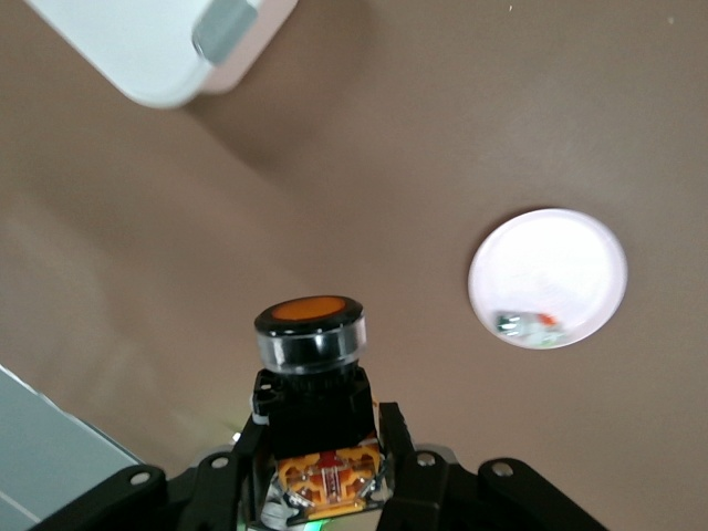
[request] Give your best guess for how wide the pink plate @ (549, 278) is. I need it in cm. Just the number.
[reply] 19.2
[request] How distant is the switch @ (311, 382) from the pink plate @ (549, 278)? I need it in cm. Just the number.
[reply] 49.7
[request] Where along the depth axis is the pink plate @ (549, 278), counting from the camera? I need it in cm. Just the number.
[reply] 54.9
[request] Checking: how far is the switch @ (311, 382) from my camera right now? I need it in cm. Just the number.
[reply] 12.6
